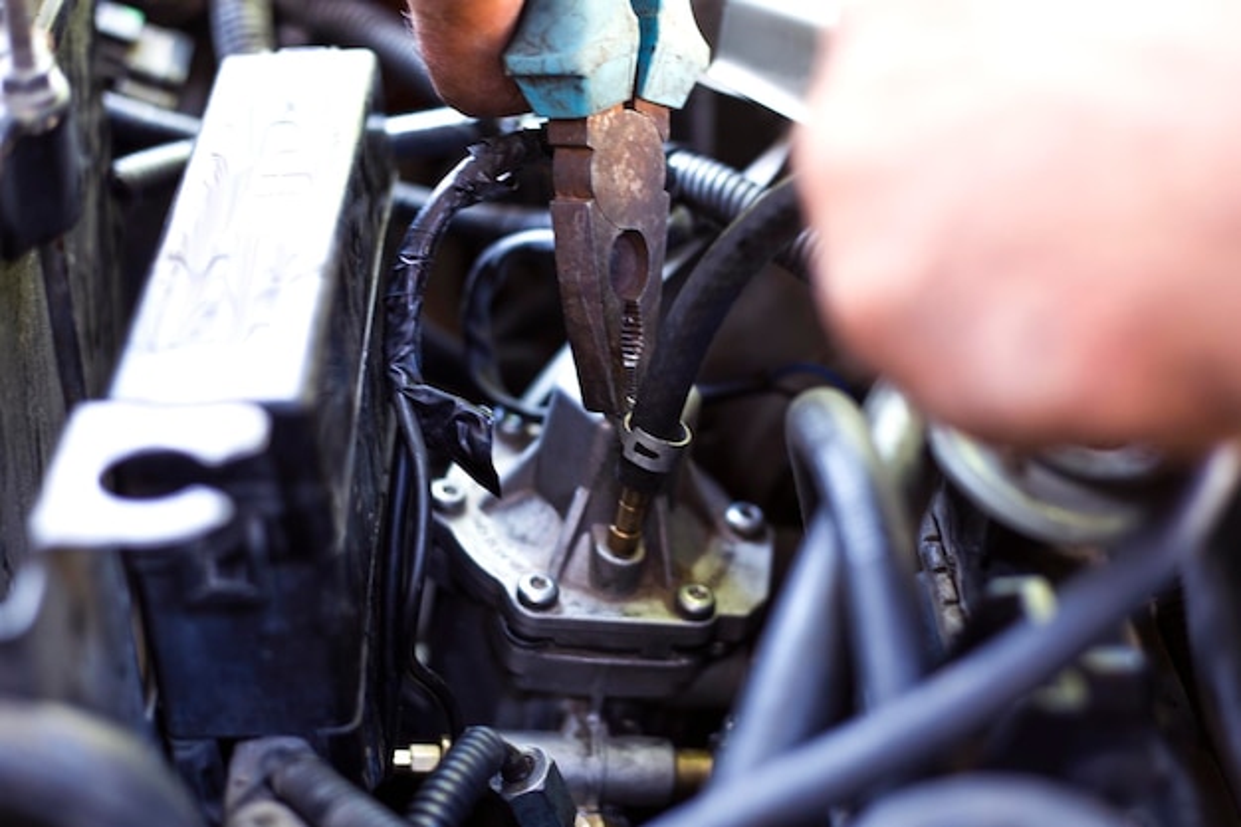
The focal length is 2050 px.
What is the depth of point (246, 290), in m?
0.392
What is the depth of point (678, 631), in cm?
51.0
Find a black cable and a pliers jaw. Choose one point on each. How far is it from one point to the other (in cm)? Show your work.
Black cable: pixel (409, 383), depth: about 46.1 cm
Pliers jaw: pixel (609, 246), depth: about 46.6 cm
Offset across the image: about 5.5 cm
Depth offset = 46.6 - 46.1 = 0.5 cm
Straight-line distance = sqrt(offset across the image^2 + depth offset^2) = sqrt(5.5^2 + 0.5^2) = 5.5 cm
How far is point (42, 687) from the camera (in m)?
0.343
